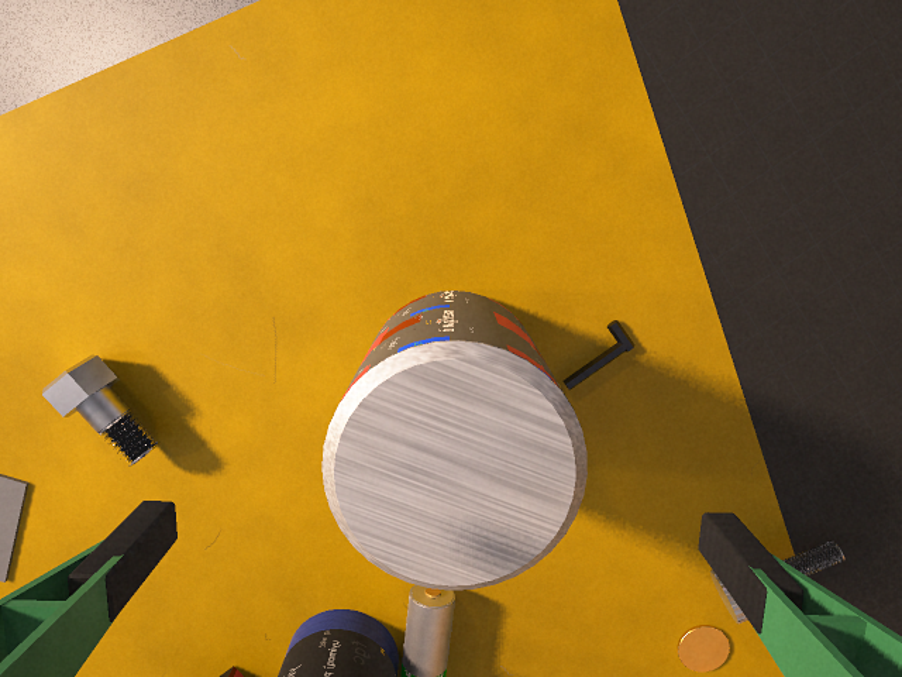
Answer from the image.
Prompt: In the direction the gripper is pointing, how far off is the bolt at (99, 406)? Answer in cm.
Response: 13 cm

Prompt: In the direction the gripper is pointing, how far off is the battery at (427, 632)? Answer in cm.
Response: 13 cm

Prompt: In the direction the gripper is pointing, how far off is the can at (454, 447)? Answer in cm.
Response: 4 cm

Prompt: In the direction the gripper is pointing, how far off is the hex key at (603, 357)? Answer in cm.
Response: 15 cm

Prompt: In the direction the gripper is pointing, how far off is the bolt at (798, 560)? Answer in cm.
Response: 14 cm

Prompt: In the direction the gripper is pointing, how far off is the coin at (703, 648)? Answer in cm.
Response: 15 cm

